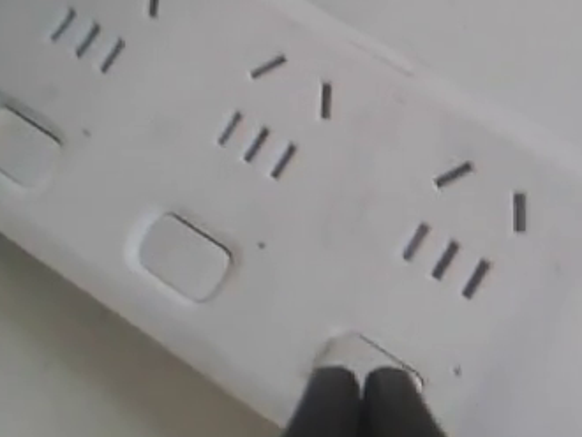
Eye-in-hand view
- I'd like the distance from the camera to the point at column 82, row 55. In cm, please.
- From the viewpoint of this photo, the point at column 82, row 55 is 16.8 centimetres away.
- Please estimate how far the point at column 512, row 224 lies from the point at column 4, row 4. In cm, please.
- The distance of the point at column 512, row 224 from the point at column 4, row 4 is about 10.5 centimetres.
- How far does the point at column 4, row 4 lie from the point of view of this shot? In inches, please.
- From the lens, the point at column 4, row 4 is about 6.8 inches away.
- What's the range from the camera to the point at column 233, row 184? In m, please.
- The point at column 233, row 184 has a depth from the camera of 0.154 metres.
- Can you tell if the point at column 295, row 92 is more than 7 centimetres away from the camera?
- Yes
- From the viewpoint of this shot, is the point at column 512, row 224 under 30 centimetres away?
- Yes
